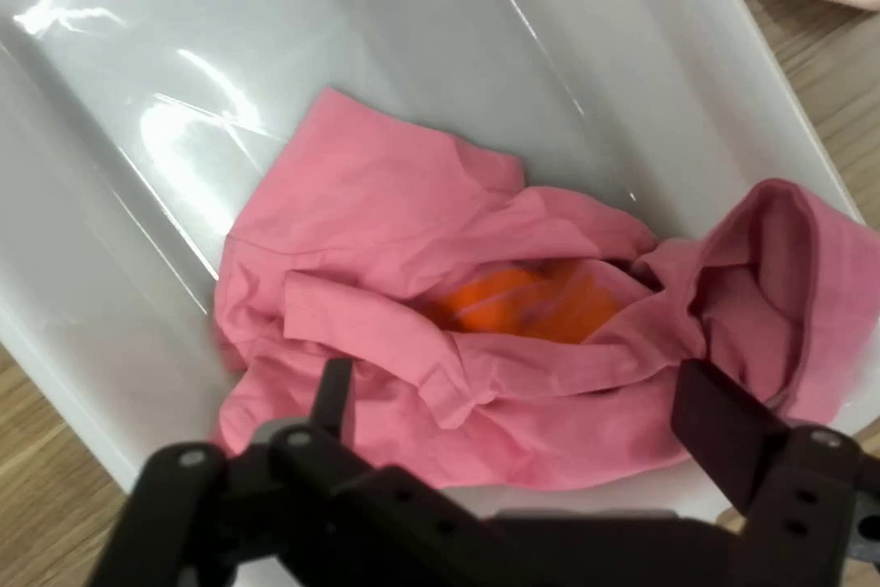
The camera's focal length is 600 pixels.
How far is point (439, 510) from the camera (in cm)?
8.8
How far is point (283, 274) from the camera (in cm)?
27.8
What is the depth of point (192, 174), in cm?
29.8
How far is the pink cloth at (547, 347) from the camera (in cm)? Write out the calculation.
Physical size ≈ 12.5 cm
Edges: (520, 485), (578, 193)
Apparent size = √((578 − 520)² + (485 − 193)²) = 298 px
Distance = focal length × physical size ÷ apparent size = 600 × 12.5 ÷ 298 = 25.2 cm
